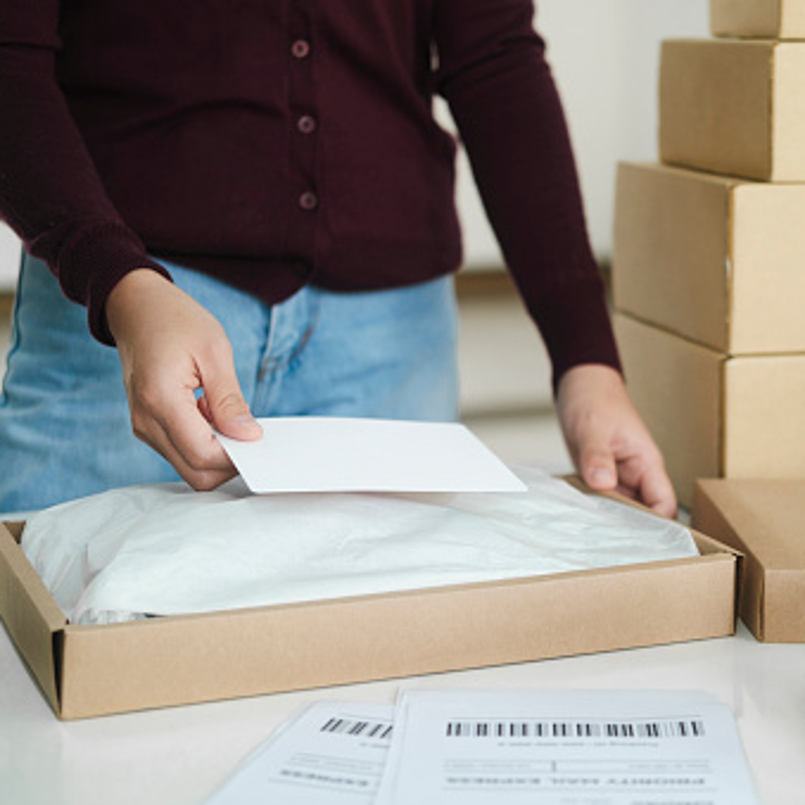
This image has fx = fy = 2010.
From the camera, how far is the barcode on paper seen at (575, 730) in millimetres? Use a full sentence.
Seen from the camera, the barcode on paper seen at (575, 730) lies at a depth of 879 mm.
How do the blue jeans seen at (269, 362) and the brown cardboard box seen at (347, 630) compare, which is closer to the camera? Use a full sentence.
In the comparison between the blue jeans seen at (269, 362) and the brown cardboard box seen at (347, 630), the closer to the camera is the brown cardboard box.
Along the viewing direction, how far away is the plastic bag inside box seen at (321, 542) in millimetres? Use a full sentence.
In camera coordinates, the plastic bag inside box seen at (321, 542) has a depth of 977 mm.
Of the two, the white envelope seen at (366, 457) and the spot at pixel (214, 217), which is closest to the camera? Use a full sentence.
In this photo, of the white envelope seen at (366, 457) and the spot at pixel (214, 217), the one closer to the camera is the white envelope seen at (366, 457).
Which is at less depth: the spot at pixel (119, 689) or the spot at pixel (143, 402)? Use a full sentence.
Looking at the spot at pixel (119, 689) and the spot at pixel (143, 402), the camera sits closer to the spot at pixel (119, 689).
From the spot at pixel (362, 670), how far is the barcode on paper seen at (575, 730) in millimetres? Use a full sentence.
The distance from the spot at pixel (362, 670) to the barcode on paper seen at (575, 730) is 114 mm.
